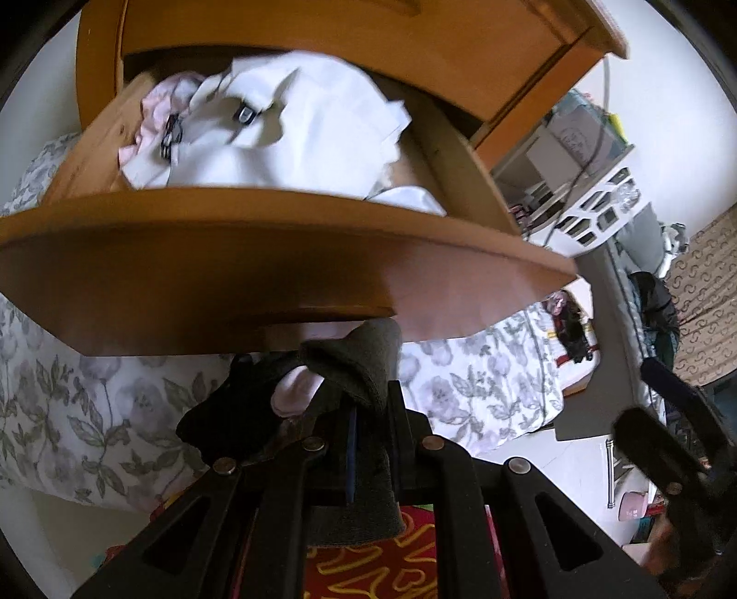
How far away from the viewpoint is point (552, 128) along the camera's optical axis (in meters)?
0.529

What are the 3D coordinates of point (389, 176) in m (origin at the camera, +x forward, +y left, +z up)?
(0.268, -0.024, 0.146)

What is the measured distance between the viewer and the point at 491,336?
1.626 feet

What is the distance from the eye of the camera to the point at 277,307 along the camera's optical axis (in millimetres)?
137

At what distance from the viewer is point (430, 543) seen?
142 millimetres

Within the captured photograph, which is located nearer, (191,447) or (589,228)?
(191,447)

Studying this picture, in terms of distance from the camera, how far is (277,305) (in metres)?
0.134

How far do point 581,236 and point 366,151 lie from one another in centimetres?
88.5

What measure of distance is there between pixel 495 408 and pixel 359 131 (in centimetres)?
45.4

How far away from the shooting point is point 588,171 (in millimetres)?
482

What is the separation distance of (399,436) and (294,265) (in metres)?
0.072

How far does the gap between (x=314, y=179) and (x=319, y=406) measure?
12.6cm

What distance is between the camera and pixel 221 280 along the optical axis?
102 mm

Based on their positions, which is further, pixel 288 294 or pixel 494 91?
pixel 494 91

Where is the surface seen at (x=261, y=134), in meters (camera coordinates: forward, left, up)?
(0.126, 0.059, 0.102)

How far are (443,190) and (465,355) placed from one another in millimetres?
269

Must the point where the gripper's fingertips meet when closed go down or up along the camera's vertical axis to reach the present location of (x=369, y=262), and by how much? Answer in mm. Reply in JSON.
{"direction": "up", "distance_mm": 57}

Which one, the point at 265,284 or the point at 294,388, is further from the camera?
the point at 294,388

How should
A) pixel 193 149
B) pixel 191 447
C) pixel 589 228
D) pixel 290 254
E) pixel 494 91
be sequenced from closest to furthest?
pixel 290 254 < pixel 193 149 < pixel 494 91 < pixel 191 447 < pixel 589 228

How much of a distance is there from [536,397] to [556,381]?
0.374 ft

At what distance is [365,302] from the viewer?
0.153m

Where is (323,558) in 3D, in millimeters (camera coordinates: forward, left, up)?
(124, 27, -146)

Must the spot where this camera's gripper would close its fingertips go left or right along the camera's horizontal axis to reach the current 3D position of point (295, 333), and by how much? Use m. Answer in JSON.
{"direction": "left", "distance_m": 0.045}

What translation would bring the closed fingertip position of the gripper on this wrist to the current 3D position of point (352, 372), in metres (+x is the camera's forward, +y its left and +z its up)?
(-0.016, 0.006, 0.012)

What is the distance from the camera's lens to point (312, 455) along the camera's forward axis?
73mm

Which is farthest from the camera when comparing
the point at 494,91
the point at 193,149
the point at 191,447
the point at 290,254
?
the point at 191,447

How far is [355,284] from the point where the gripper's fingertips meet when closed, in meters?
0.050
